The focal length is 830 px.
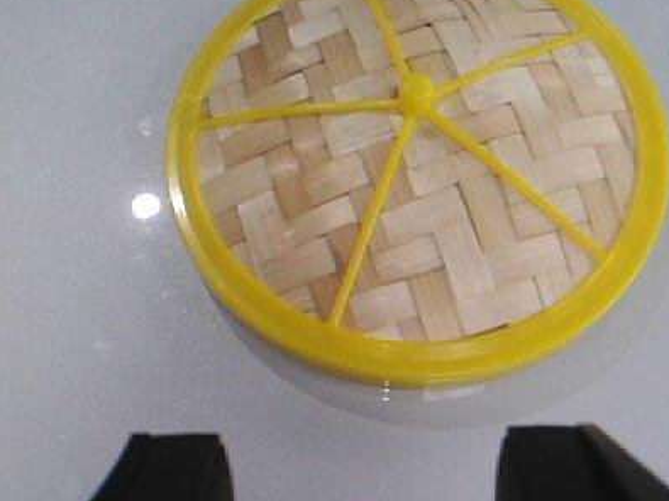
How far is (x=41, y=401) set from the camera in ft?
1.11

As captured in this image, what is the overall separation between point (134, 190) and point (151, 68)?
69 mm

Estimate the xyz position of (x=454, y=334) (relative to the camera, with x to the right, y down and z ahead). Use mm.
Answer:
(47, 33, 325)

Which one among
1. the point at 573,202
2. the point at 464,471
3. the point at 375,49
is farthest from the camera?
the point at 375,49

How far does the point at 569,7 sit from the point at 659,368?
0.17m

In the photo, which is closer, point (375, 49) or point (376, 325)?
point (376, 325)

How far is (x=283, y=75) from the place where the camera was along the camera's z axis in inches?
14.69

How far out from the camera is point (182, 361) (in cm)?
34.6

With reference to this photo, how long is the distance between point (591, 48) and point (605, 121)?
0.04 meters

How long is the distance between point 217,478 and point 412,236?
0.24 metres

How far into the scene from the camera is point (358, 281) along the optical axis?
0.33 meters

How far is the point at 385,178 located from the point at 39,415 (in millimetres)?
169

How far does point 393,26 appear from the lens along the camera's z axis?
377mm

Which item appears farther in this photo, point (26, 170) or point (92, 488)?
point (26, 170)

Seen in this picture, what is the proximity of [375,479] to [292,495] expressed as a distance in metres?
0.03

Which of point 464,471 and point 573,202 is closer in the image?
point 464,471

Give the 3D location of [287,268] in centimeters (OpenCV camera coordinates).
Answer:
(-1.9, 0.7, 33.8)

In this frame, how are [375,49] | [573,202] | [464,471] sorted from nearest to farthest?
[464,471], [573,202], [375,49]

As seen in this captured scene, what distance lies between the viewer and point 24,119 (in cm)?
40.2

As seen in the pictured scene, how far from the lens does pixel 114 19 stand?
42.8 cm

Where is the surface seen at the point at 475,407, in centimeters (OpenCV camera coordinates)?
(5.6, 6.3, 33.3)

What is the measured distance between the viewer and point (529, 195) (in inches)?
13.25

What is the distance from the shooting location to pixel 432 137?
34.5 cm
